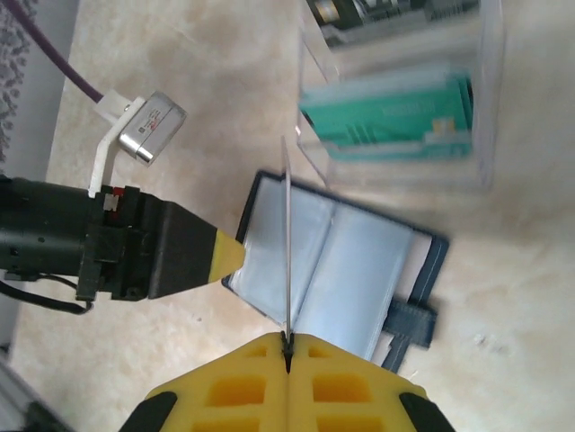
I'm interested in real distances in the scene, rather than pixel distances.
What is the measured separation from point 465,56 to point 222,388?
0.229 meters

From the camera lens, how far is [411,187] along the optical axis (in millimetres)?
221

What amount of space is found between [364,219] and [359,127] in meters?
0.057

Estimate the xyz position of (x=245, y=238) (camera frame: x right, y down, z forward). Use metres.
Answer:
(-0.034, 0.015, 0.285)

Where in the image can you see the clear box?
(485, 108)

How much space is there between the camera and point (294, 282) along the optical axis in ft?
0.814

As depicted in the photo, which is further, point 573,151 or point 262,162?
point 262,162

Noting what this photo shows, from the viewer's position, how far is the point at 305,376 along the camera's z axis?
0.069 meters

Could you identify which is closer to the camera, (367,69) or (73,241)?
(73,241)

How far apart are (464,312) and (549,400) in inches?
2.03

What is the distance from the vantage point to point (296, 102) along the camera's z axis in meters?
0.287

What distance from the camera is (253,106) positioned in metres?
0.316

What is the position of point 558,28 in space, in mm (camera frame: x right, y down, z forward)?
(144, -102, 186)

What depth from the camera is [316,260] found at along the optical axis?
24.0 centimetres

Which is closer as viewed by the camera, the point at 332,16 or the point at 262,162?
the point at 332,16

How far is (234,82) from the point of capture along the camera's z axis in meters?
0.336

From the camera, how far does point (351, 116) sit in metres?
0.202

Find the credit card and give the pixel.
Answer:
(287, 242)

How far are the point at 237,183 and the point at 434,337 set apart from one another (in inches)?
7.81
